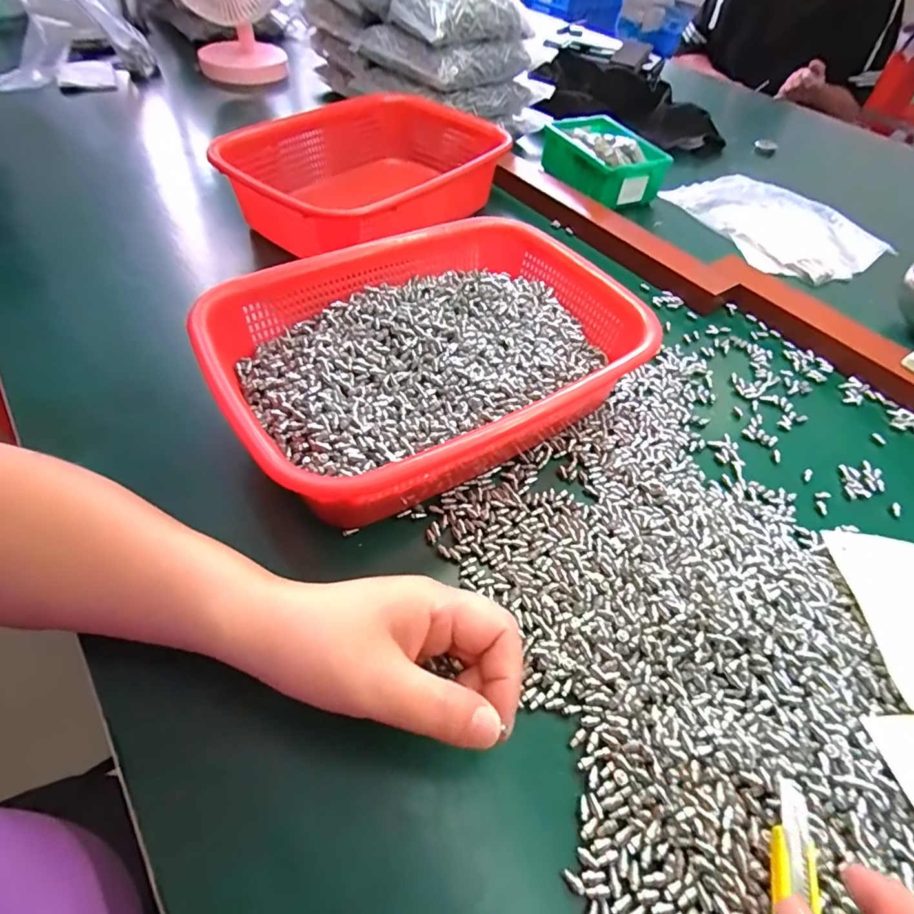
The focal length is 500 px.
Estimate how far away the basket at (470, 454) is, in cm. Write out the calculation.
Edges: (247, 452), (616, 280)
Actual span: about 29.7 cm
Span in pixels = sqrt((616 - 247)^2 + (452 - 280)^2) = 407 px
Depth = focal length * actual span / span in pixels = 500 * 29.7 / 407 = 36.5 cm
